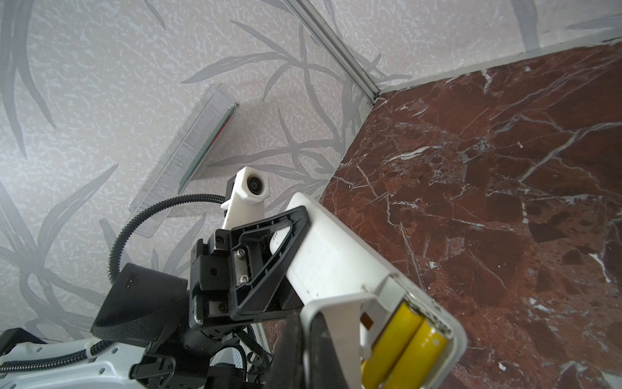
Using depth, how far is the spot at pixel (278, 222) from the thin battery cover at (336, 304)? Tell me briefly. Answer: About 3.5 inches.
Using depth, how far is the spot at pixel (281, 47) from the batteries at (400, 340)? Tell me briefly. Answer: About 26.9 inches.
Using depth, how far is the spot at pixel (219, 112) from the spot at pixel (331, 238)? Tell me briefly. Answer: About 17.5 inches.
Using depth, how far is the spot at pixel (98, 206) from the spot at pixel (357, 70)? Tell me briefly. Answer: About 30.4 inches.
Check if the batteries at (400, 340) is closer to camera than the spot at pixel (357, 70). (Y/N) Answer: Y
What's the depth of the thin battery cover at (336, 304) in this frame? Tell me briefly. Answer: 3.6 inches from the camera.
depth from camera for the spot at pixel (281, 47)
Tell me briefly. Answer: About 23.8 inches from the camera.
